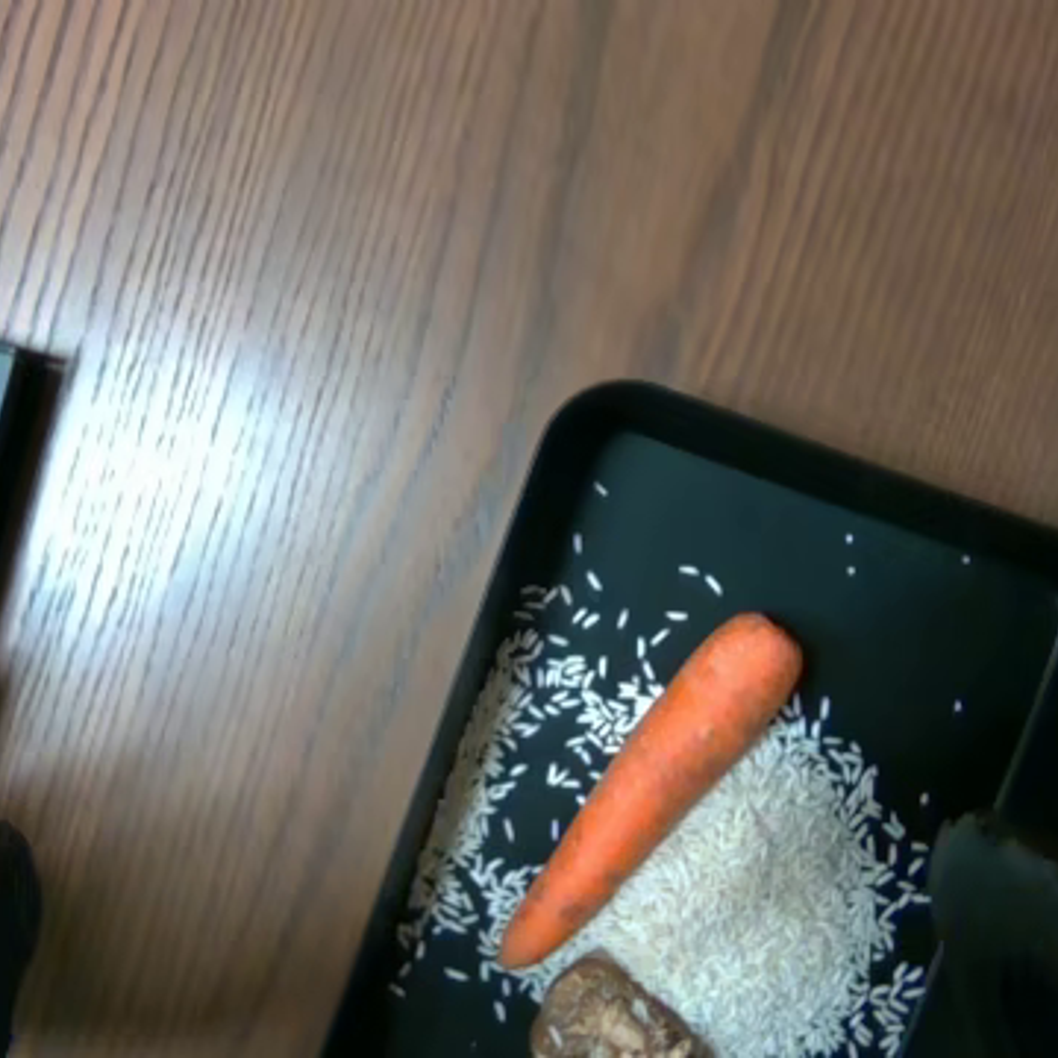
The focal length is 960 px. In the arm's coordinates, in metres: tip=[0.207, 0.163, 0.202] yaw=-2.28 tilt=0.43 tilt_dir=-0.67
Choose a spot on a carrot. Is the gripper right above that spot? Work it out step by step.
Carrot: pixel (697, 733)
Going straight down, the gripper lands at: (494, 623)
Gap right in the image ≈ 0.061 m
Gap up in the image ≈ -0.031 m
Image right, in the arm's axes = (cos(yaw), sin(yaw)) = (cos(-2.28), sin(-2.28)) = (-0.651, -0.759)
Image up, in the arm's axes = (-sin(yaw), cos(yaw)) = (0.759, -0.651)
Move = gap right * image right + gap up * image up = 0.061 * (-0.651, -0.759) + (-0.031) * (0.759, -0.651) = (-0.063, -0.026) m
Goal = tip + move = (0.207, 0.163) + (-0.063, -0.026) = (0.144, 0.137) m
Distance to move = sqrt((-0.063)^2 + (-0.026)^2) = 0.068 m
Lined up (within 0.02 m)? 0.068 >= 0.02, so no
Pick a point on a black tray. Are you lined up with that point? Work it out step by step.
Black tray: pixel (991, 633)
Going straight down, the gripper lands at: (494, 623)
Gap right in the image ≈ 0.157 m
Gap up in the image ≈ -0.003 m
Image right, in the arm's axes = (cos(yaw), sin(yaw)) = (cos(-2.28), sin(-2.28)) = (-0.651, -0.759)
Image up, in the arm's axes = (-sin(yaw), cos(yaw)) = (0.759, -0.651)
Move = gap right * image right + gap up * image up = 0.157 * (-0.651, -0.759) + (-0.003) * (0.759, -0.651) = (-0.104, -0.117) m
Goal = tip + move = (0.207, 0.163) + (-0.104, -0.117) = (0.103, 0.046) m
Distance to move = sqrt((-0.104)^2 + (-0.117)^2) = 0.157 m
Lined up (within 0.02 m)? 0.157 >= 0.02, so no
